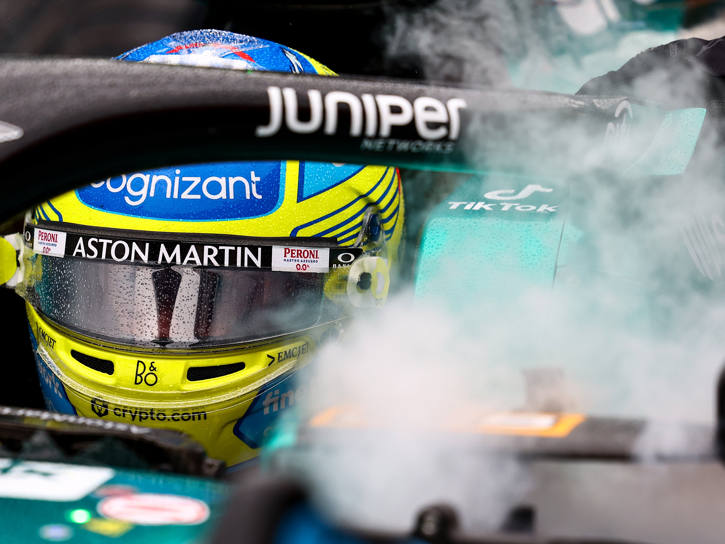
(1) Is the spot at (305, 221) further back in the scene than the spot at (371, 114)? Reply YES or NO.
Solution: YES
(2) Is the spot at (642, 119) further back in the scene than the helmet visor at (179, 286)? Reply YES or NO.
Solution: NO
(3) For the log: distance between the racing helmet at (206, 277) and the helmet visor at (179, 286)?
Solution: Around 2.0 cm.
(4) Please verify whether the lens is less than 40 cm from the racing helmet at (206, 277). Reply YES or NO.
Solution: NO
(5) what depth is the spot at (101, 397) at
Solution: It's roughly 91.2 cm from the lens.
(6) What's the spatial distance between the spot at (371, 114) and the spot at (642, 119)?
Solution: I get 14.8 cm.
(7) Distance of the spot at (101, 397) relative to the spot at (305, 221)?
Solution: Roughly 19.3 cm in a straight line.
